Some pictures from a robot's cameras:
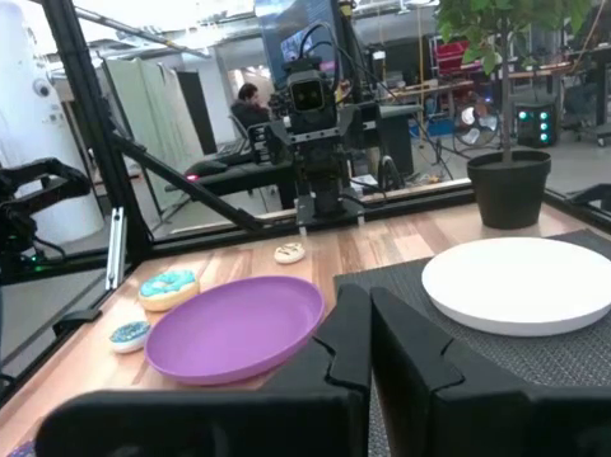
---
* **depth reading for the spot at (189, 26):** 12 feet
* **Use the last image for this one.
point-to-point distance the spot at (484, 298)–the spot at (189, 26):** 13 feet
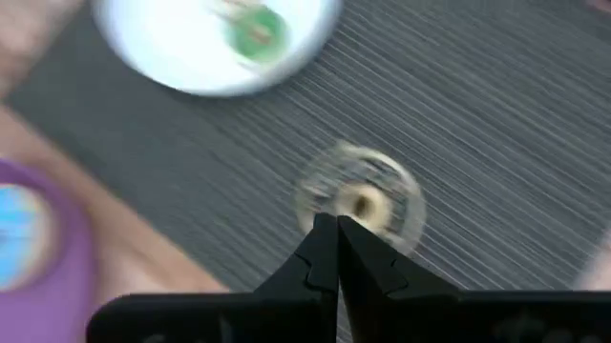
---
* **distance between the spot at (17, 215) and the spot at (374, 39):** 1 foot
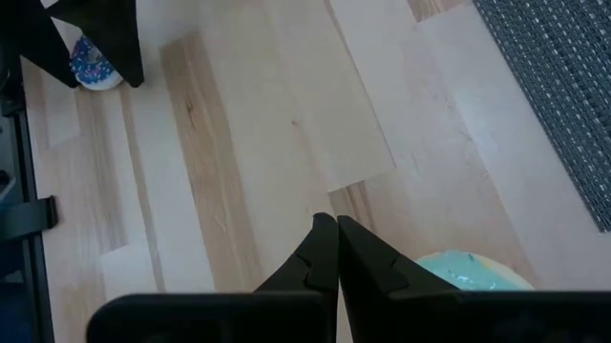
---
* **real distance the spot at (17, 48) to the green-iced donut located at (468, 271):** 1 foot
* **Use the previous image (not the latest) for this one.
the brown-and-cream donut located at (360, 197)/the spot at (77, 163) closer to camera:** the brown-and-cream donut located at (360, 197)
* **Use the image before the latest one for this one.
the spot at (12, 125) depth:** 1 foot
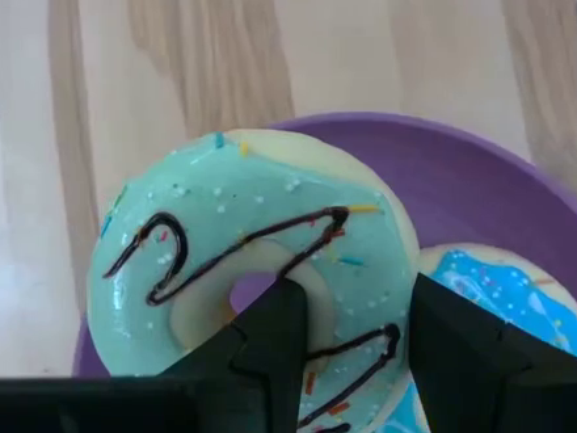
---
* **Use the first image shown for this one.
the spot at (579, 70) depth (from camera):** 12 feet
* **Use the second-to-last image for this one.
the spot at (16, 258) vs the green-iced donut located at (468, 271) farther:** the spot at (16, 258)
